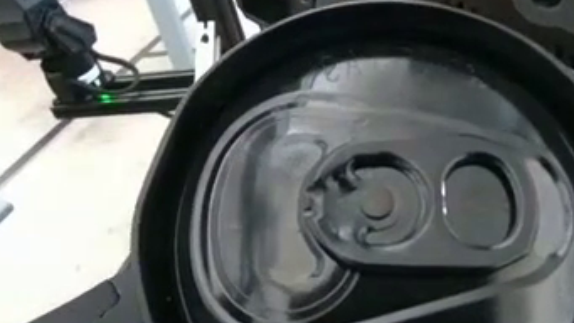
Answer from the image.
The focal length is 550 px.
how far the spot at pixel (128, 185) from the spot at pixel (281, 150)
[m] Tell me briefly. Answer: It comes to 2.208 meters.
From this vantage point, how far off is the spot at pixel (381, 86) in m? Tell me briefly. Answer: Close to 0.069 meters.
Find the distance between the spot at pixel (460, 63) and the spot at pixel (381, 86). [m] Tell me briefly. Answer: Close to 0.011 meters.
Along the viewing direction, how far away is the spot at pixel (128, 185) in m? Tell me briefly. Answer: 2.188 meters from the camera.
